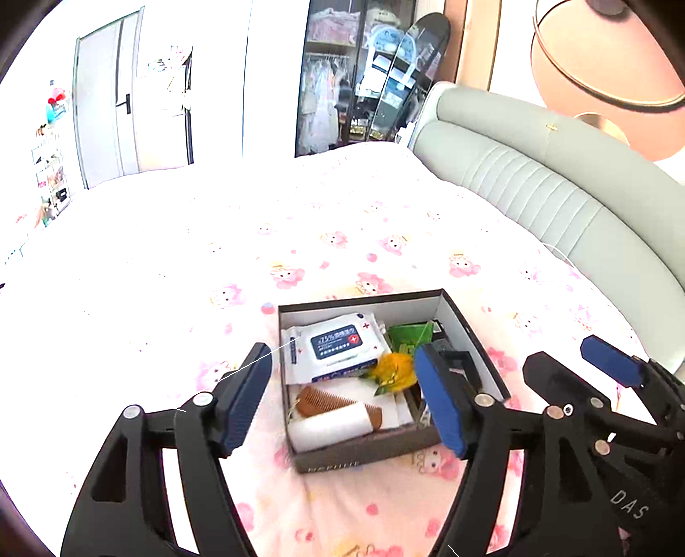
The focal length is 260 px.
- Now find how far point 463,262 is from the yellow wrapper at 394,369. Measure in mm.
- 368 mm.
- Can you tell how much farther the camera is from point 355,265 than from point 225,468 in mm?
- 372 mm.
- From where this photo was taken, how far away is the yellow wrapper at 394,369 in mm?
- 348 mm.
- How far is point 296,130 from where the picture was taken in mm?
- 1694 mm.
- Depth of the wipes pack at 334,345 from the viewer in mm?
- 390 mm.
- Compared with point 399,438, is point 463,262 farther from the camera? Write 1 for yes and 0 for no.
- 1
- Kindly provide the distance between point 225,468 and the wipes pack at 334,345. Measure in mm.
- 250 mm.
